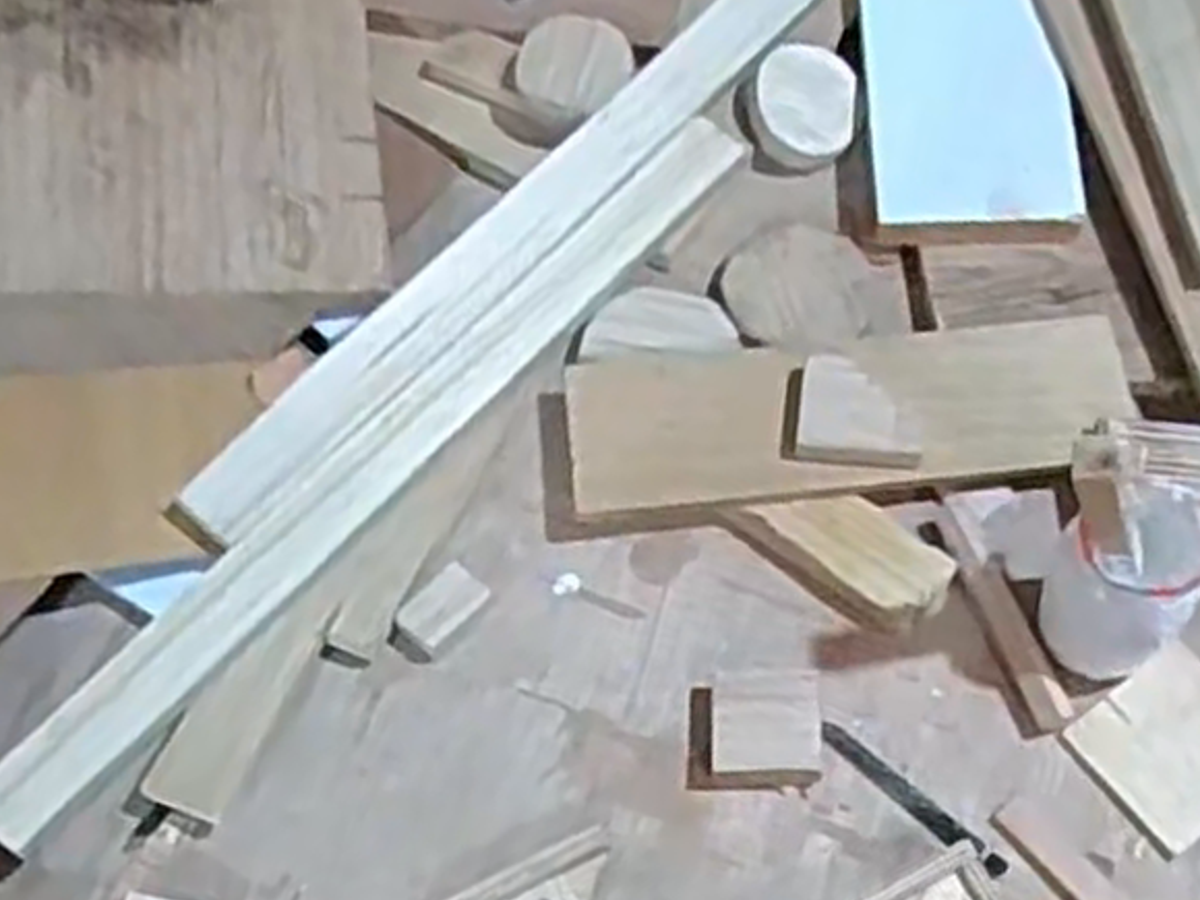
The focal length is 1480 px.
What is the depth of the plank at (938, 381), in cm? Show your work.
Opposite edges: (569, 442), (1130, 388)
Actual size ≈ 28.3 cm
Size in the image = √((1130 − 569)² + (442 − 388)²) = 564 px
Distance from the camera = focal length × actual size / size in the image = 1480 × 28.3 / 564 = 74.3 cm
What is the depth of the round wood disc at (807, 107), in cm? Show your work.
Opposite edges: (800, 43), (800, 172)
Actual size ≈ 7.1 cm
Size in the image = 172 − 43 = 129 px
Distance from the camera = focal length × actual size / size in the image = 1480 × 7.1 / 129 = 81.5 cm
